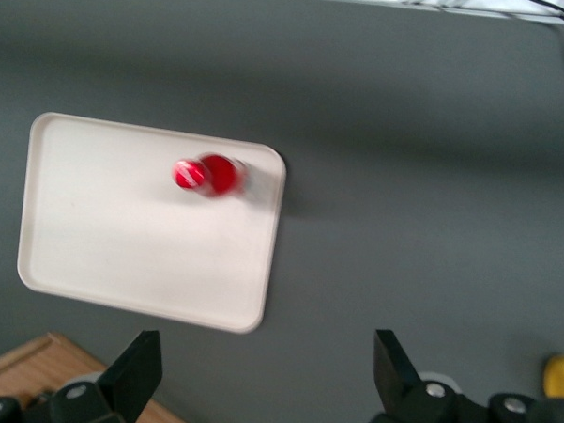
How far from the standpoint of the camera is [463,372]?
19.61 inches

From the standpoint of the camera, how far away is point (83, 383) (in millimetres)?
102

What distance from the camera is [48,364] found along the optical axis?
501 mm

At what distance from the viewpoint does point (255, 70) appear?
495 mm

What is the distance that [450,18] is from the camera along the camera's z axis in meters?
0.468

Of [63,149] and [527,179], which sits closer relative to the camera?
[527,179]

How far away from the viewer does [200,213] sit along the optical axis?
515 millimetres

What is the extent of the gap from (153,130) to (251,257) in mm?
227

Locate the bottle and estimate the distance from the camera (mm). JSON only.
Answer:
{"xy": [211, 175], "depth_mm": 392}

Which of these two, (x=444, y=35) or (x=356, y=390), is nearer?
(x=444, y=35)

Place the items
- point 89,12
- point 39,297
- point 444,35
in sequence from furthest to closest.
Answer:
point 39,297
point 89,12
point 444,35

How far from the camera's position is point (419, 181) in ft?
1.593

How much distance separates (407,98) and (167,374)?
52.2 cm

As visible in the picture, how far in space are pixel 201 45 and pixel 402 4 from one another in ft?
0.903

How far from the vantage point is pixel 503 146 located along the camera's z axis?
473 mm

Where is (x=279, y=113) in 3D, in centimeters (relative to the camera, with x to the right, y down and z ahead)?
(-0.4, -13.4, 49.6)

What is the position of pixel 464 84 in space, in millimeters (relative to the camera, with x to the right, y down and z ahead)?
(242, -168, 472)

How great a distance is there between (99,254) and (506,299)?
581mm
